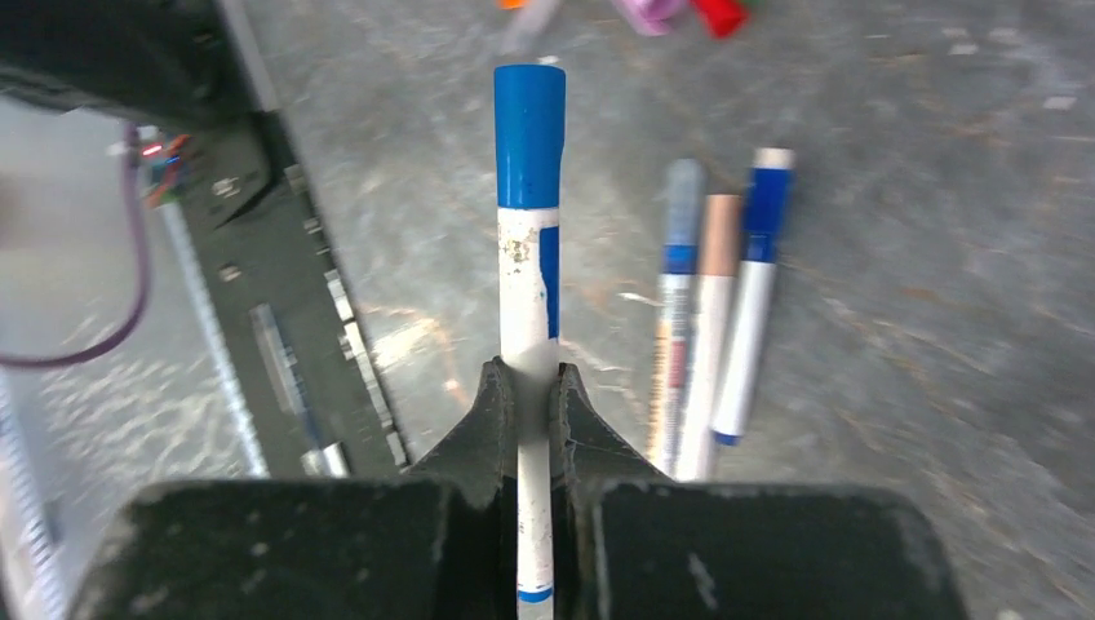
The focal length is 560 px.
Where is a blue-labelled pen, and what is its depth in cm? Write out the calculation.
Location: (774, 167)
Edge pixels: (725, 443), (776, 149)
Size in the image = sqrt((776 - 725)^2 + (443 - 149)^2) = 298 px
Actual size: about 11.1 cm
Depth = focal length * actual size / size in the image = 560 * 11.1 / 298 = 20.9 cm
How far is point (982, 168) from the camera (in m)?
0.178
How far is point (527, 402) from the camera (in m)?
0.112
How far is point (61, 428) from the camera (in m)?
0.487
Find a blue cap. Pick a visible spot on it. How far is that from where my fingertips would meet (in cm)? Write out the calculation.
Where the fingertips would meet: at (538, 374), depth: about 15.0 cm
Blue cap: at (530, 84), depth: about 12.0 cm
Ahead = object depth - fingertip depth = 12.0 - 15.0 = -3.0 cm
Right of the fingertips: about -0.2 cm
Down from the fingertips: about -6.6 cm
Total distance = sqrt(ahead^2 + right^2 + down^2) = sqrt((-3.0)^2 + (-0.2)^2 + (-6.6)^2) = 7.3 cm
